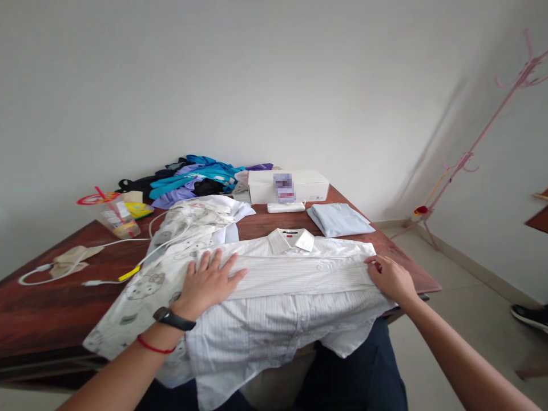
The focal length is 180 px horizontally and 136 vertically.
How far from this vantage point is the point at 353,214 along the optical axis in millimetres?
618

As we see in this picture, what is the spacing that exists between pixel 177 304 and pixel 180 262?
160mm

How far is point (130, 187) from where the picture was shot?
852 mm

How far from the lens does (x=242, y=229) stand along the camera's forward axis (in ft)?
2.033

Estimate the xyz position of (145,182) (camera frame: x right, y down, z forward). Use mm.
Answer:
(-588, -143, 885)

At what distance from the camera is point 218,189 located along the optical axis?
87.6cm

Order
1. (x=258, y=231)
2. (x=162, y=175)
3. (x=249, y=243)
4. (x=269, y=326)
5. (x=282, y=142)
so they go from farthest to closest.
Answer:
(x=282, y=142)
(x=162, y=175)
(x=258, y=231)
(x=249, y=243)
(x=269, y=326)

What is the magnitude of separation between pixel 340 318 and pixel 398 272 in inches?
7.33

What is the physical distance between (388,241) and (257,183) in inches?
21.42

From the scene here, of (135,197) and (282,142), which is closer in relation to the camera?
(135,197)

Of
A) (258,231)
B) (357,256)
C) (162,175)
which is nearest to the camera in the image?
(357,256)

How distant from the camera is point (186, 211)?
609 mm

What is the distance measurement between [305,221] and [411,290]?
1.279 ft

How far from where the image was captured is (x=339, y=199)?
31.70 inches

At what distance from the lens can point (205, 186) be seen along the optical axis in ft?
2.721

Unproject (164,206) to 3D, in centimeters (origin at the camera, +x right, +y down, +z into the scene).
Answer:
(-45.8, 0.5, 80.7)

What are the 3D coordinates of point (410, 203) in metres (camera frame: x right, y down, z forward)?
(1.235, -0.029, 1.462)

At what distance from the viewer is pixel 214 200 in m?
0.710

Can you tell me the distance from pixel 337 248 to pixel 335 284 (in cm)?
13.8

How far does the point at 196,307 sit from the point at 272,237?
27.4 cm

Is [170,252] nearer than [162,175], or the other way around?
[170,252]

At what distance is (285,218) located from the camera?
0.664 metres

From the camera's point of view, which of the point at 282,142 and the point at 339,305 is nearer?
the point at 339,305
